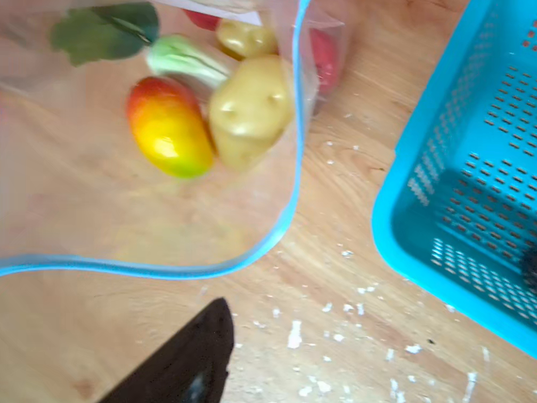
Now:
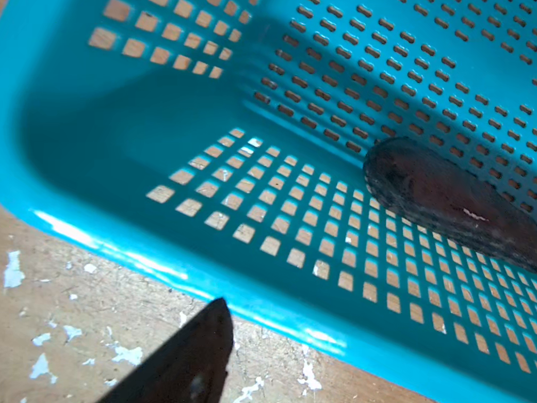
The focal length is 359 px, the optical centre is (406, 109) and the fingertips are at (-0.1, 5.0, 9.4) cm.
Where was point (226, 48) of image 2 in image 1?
[433, 187]
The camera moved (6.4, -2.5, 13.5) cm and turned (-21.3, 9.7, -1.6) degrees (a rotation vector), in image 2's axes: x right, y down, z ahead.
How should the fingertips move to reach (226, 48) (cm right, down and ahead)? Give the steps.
In image 1: (433, 187)
Lens distortion: small
With the camera's turn undone = (433, 187) rotated by (21.3, -9.7, 1.6) degrees = (371, 51)
Shift in x = 371 - 226 = 145 px
Pixels from centre = 371 - 406 = -35 px
Depth = (focal length × move right - pixels from centre × move ahead) / shift = (359 × 6.4 - (-35) × 13.5) / 145 = (2297.6 - (-472.5)) / 145 = 2770.1 / 145 = 19.1 cm
Right of the camera ≈ -9.6 cm
Down from the camera ≈ -3.0 cm
Offset = (right, down, depth) - fingertips = (-9.6, -3.0, 19.1) - (-0.1, 5.0, 9.4) = (-9.5, -8.0, 9.7) cm
Would closing now pinch that exact spot? no
